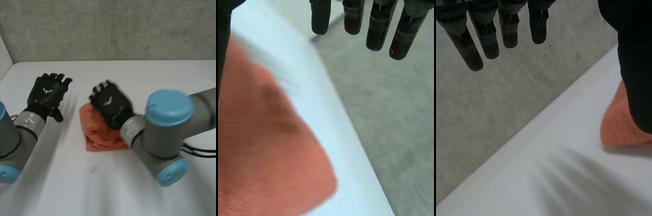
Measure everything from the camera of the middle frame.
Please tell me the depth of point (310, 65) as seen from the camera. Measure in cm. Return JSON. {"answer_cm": 66.1}
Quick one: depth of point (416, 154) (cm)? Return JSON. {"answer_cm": 57.8}
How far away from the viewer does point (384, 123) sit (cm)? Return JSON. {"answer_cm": 64.3}
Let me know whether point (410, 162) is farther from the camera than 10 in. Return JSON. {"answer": true}
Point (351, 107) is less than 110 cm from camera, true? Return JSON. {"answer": true}
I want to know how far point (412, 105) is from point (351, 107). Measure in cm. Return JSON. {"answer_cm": 19.2}
